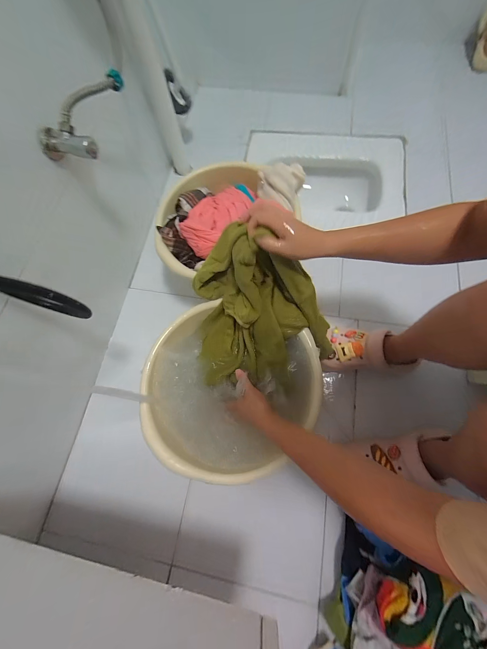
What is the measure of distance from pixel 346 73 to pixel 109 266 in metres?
1.109

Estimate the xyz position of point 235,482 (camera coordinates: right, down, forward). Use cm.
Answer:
(-1.3, 25.4, 39.3)

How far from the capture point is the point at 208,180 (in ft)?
2.038

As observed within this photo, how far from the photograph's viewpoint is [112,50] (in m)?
0.541

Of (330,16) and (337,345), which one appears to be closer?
(337,345)

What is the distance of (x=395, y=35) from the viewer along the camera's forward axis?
0.875 metres

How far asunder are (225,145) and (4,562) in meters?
1.277

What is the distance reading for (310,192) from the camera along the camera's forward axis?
89.4cm

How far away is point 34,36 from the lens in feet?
1.601

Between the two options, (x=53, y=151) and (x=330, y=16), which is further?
(x=330, y=16)

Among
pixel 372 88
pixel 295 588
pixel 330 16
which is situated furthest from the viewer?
pixel 372 88

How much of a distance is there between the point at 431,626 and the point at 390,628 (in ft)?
0.179

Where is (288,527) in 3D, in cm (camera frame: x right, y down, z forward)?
(9.3, 42.2, 50.6)

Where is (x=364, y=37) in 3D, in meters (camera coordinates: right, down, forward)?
(0.410, -0.972, 0.826)

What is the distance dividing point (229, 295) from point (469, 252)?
0.372 metres

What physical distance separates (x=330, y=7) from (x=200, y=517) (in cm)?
132.5

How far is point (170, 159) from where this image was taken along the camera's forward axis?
2.671 ft

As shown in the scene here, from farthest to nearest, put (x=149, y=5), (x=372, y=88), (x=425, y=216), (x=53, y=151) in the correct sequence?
(x=372, y=88) > (x=149, y=5) > (x=53, y=151) > (x=425, y=216)

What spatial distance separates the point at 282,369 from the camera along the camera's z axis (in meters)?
0.466

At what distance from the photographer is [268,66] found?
0.840 metres

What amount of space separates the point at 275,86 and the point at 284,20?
27.2 centimetres

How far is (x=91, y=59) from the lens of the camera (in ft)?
1.788
